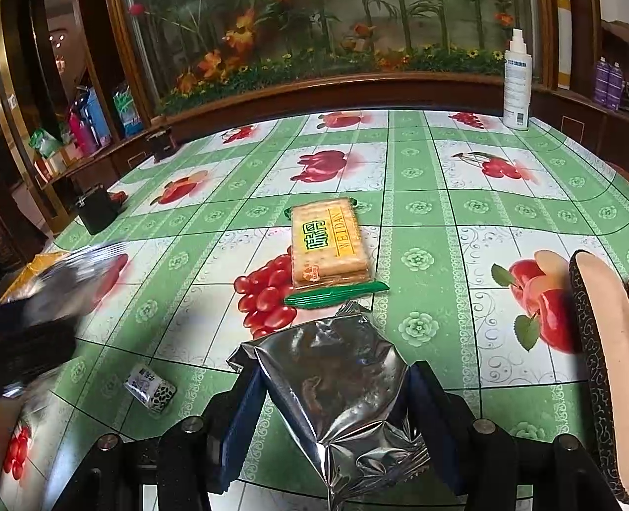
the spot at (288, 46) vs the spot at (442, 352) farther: the spot at (288, 46)
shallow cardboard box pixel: not visible
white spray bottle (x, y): (516, 87)
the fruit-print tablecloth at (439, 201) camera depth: 25.2 centimeters
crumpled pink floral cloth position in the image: no crumpled pink floral cloth in this image
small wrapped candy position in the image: (152, 387)
